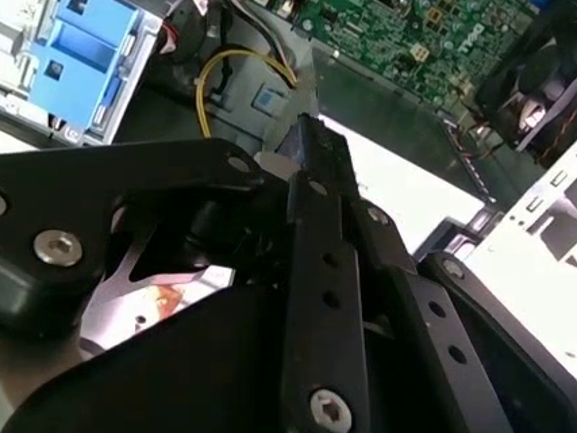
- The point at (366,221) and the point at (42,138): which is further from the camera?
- the point at (42,138)
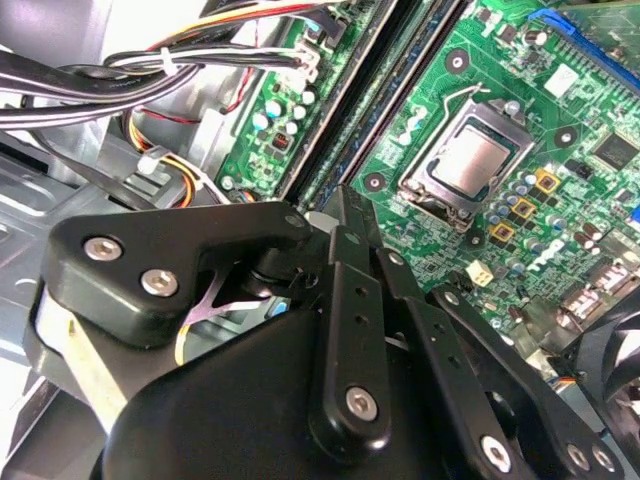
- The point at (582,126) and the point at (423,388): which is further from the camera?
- the point at (582,126)
